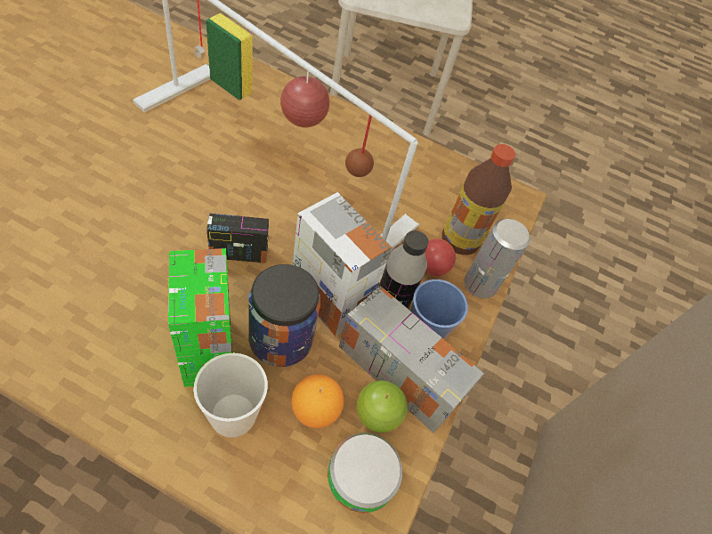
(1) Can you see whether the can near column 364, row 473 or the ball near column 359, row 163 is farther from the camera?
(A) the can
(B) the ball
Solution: B
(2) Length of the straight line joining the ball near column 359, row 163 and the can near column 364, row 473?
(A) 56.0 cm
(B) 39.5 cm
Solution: B
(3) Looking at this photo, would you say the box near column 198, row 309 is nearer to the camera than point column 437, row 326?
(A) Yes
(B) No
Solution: A
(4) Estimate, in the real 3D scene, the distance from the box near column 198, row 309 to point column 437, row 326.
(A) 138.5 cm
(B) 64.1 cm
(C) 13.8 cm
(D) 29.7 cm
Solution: D
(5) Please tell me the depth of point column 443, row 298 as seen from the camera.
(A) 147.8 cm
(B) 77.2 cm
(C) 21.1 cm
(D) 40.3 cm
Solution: B
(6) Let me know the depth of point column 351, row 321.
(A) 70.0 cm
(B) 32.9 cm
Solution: A
